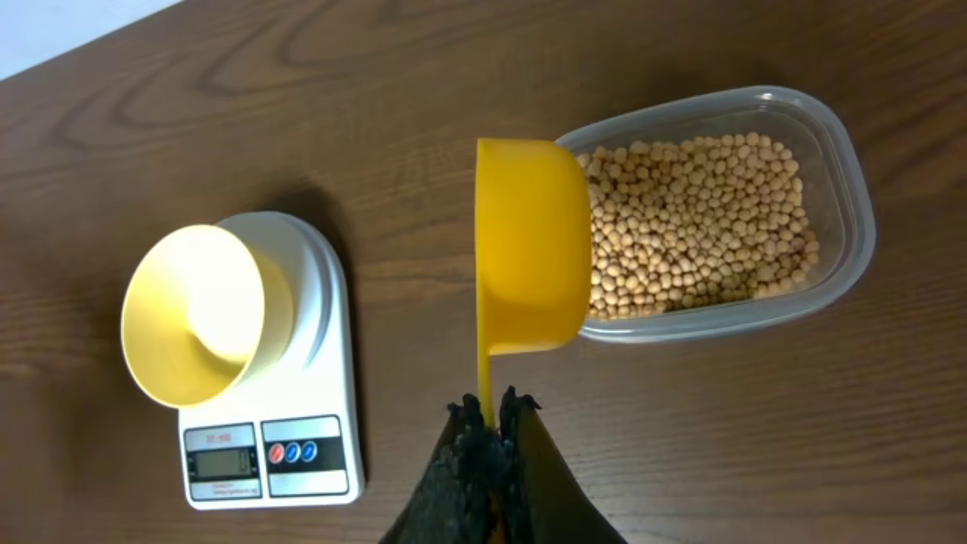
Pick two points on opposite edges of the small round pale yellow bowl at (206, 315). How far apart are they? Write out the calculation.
Physical size ≈ 12.0 cm
Edges: (124, 354), (276, 268)
Size in the image = √((276 − 124)² + (354 − 268)²) = 175 px
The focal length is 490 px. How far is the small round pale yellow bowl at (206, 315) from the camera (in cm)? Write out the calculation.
Depth = focal length × physical size ÷ size in the image = 490 × 12.0 ÷ 175 = 33.6 cm
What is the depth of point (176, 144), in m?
0.465
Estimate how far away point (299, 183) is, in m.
0.412
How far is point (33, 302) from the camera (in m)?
0.489
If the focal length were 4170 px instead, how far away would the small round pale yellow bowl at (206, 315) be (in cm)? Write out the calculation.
Depth = focal length × physical size ÷ size in the image = 4170 × 12.0 ÷ 175 = 285.9 cm
